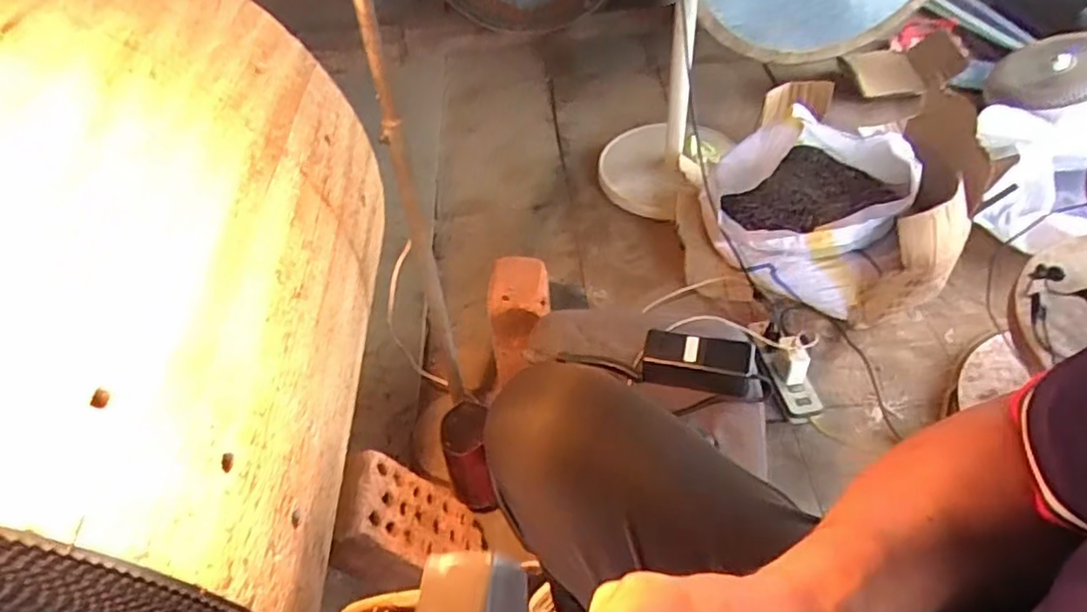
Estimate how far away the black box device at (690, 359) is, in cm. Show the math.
Opposite edges: (641, 355), (753, 371)
Physical span ≈ 14.3 cm
Span in pixels = √((753 − 641)² + (371 − 355)²) = 113 px
Focal length ≈ 650 px
Distance = focal length × physical span ÷ span in pixels = 650 × 14.3 ÷ 113 = 82.3 cm
